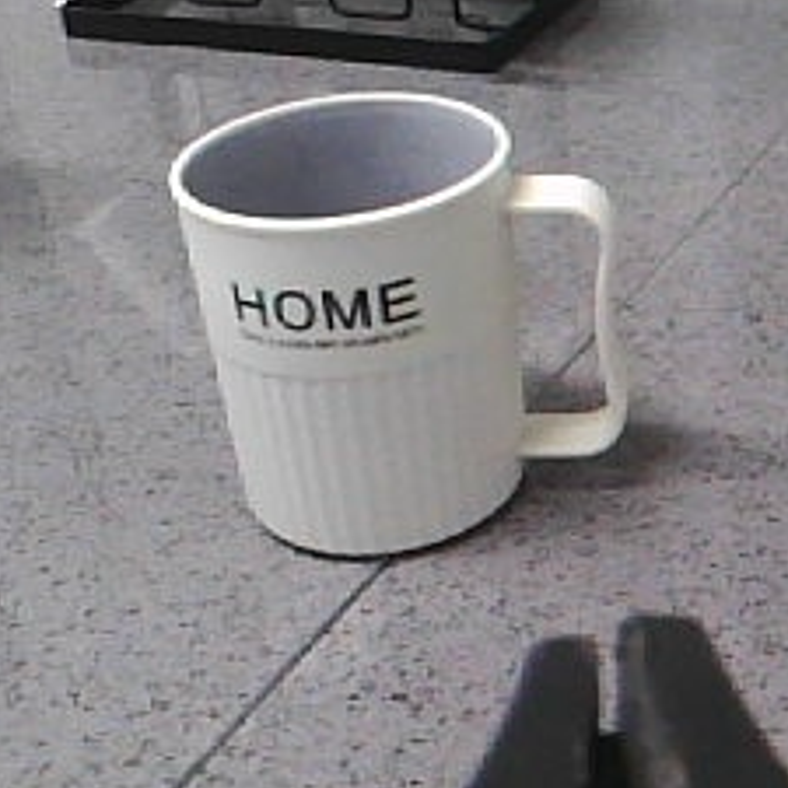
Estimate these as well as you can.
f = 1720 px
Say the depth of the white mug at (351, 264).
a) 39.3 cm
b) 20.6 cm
a
